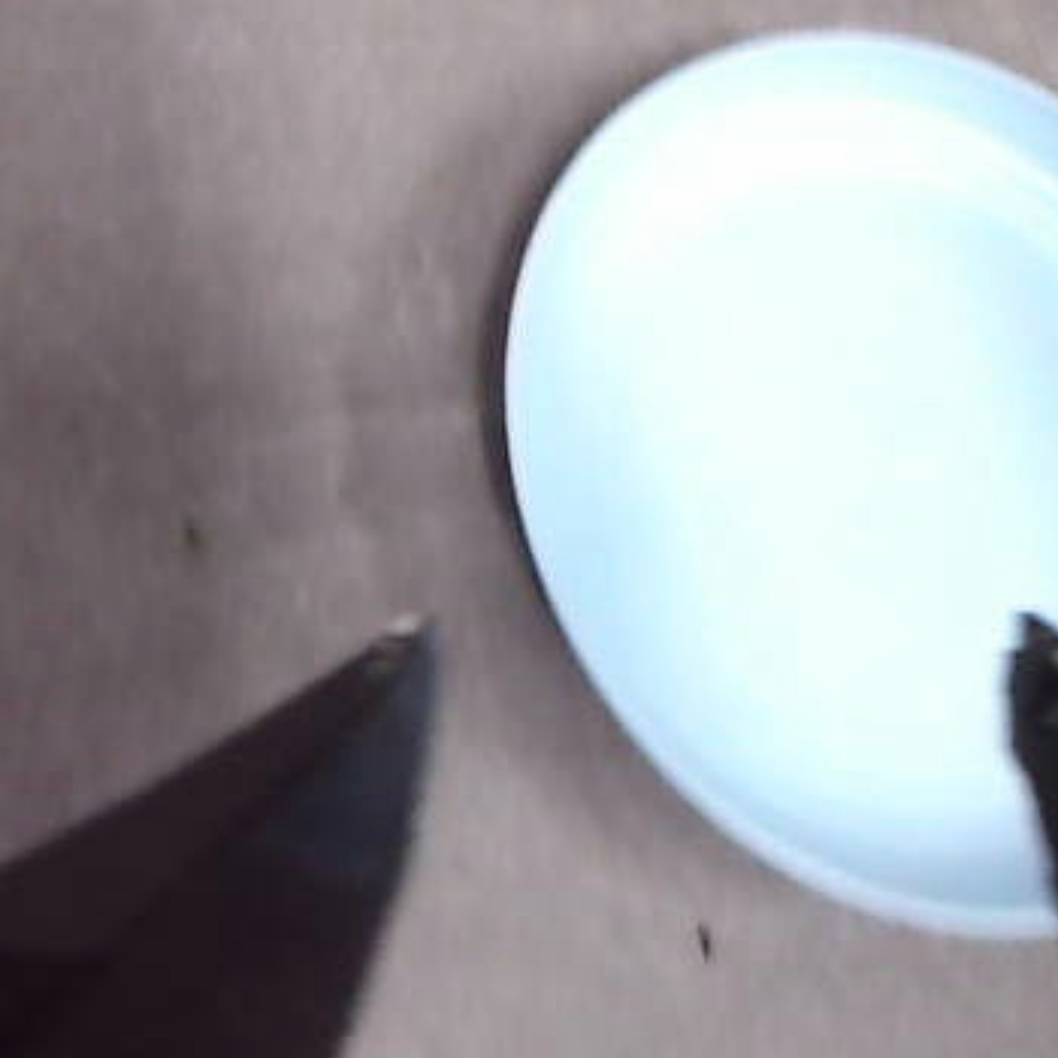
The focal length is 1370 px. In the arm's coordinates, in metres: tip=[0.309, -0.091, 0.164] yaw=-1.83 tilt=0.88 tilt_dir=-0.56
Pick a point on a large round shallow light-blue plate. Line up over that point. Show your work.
Large round shallow light-blue plate: pixel (887, 367)
Spot straight below the gripper: (452, 912)
Offset right in the picture ≈ 0.093 m
Offset up in the picture ≈ 0.126 m
Picture right, in the arm's axes = (cos(yaw), sin(yaw)) = (cos(-1.83), sin(-1.83)) = (-0.256, -0.967)
Picture up, in the arm's axes = (-sin(yaw), cos(yaw)) = (0.967, -0.256)
Move = offset right × picture right + offset up × picture up = 0.093 × (-0.256, -0.967) + 0.126 × (0.967, -0.256) = (0.098, -0.122) m
New position = tip + move = (0.309, -0.091) + (0.098, -0.122) = (0.407, -0.213) m
Length of the move = √(0.098² + (-0.122)²) = 0.156 m
Lined up already (within 0.02 m)? 0.156 ≥ 0.02, so no
